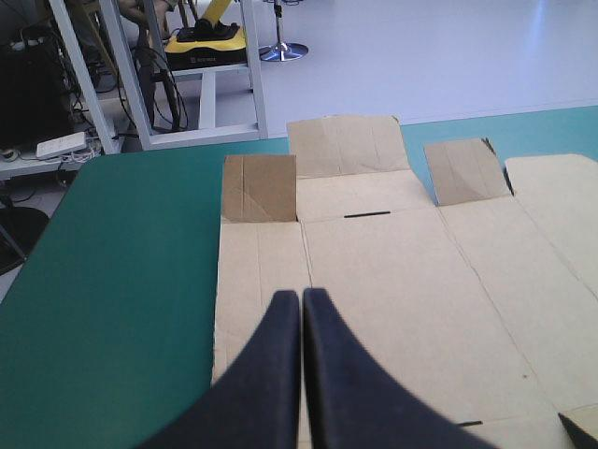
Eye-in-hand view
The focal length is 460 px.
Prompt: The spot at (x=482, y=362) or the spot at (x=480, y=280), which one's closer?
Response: spot at (x=482, y=362)

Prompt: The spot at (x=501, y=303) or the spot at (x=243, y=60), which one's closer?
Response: spot at (x=501, y=303)

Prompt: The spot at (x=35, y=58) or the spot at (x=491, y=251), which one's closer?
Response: spot at (x=491, y=251)

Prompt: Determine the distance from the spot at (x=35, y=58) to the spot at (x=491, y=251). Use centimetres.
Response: 178.2

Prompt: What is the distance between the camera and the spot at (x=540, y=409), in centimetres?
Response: 36.1

